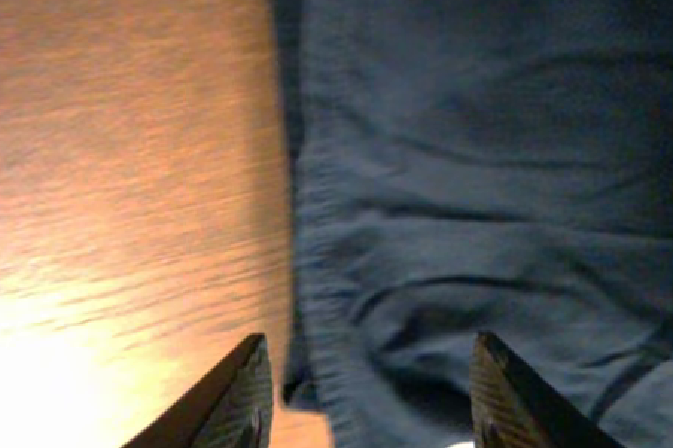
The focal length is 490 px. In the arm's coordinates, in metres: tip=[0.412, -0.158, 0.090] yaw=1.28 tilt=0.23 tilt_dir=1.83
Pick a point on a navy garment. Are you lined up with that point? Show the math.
Navy garment: at (568, 98)
Spot straight below the gripper: (323, 192)
Error right in the image ≈ 0.097 m
Error up in the image ≈ 0.034 m
Image right, in the arm's axes = (cos(yaw), sin(yaw)) = (cos(1.28), sin(1.28)) = (0.287, 0.958)
Image up, in the arm's axes = (-sin(yaw), cos(yaw)) = (-0.958, 0.287)
Move = error right * image right + error up * image up = 0.097 * (0.287, 0.958) + 0.034 * (-0.958, 0.287) = (-0.005, 0.103) m
Target = tip + move = (0.412, -0.158) + (-0.005, 0.103) = (0.407, -0.055) m
Distance to move = sqrt((-0.005)^2 + 0.103^2) = 0.103 m
Lined up (within 0.02 m)? 0.103 >= 0.02, so no
